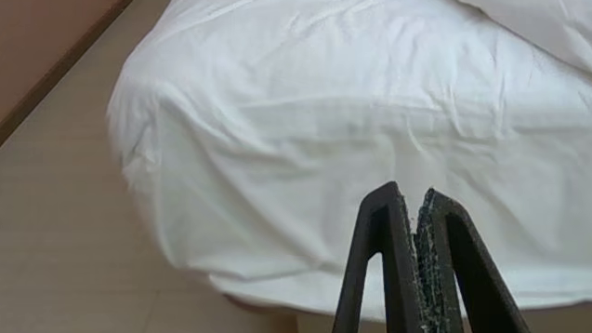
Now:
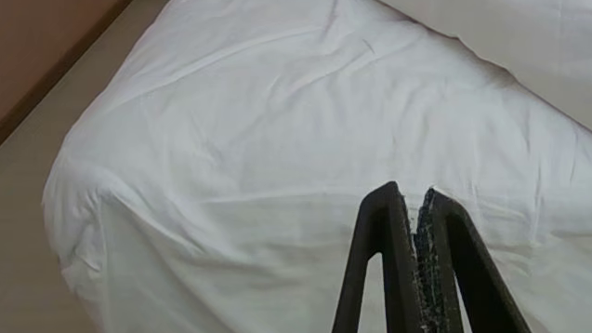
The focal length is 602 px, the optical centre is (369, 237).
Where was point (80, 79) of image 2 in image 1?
[99, 56]
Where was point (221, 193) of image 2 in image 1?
[254, 98]
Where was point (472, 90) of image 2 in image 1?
[452, 24]
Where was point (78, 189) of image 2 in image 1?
[141, 96]
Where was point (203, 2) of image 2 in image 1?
out of view
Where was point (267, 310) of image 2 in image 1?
[288, 196]
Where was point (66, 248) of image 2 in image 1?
[128, 148]
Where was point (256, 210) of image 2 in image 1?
[281, 112]
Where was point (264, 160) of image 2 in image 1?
[287, 74]
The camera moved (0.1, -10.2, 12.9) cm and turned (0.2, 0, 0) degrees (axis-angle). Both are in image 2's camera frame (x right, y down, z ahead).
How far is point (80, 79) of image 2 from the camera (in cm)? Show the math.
Match in image 1: (99, 56)
Lens distortion: small
With the camera's turn undone = (99, 56) rotated by (-0.2, 0, 0) degrees = (99, 58)
Disparity in y = 58 - 79 = -21 px
Pixels from centre = 58 - 237 = -179 px
Depth = (focal length · move down - pixels from centre · move ahead) / disparity = (602 · (-10.2) - (-179) · 12.9) / (-21) = (-6140.4 - (-2309.1)) / (-21) = -3831.3 / (-21) = 182.4 cm
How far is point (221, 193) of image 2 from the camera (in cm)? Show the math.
Match in image 1: (254, 98)
Lens distortion: small
With the camera's turn undone = (254, 98) rotated by (-0.2, 0, 0) degrees = (254, 100)
Disparity in y = 100 - 193 = -93 px
Pixels from centre = 100 - 237 = -137 px
Depth = (focal length · move down - pixels from centre · move ahead) / disparity = (602 · (-10.2) - (-137) · 12.9) / (-93) = (-6140.4 - (-1767.3)) / (-93) = -4373.1 / (-93) = 47.0 cm
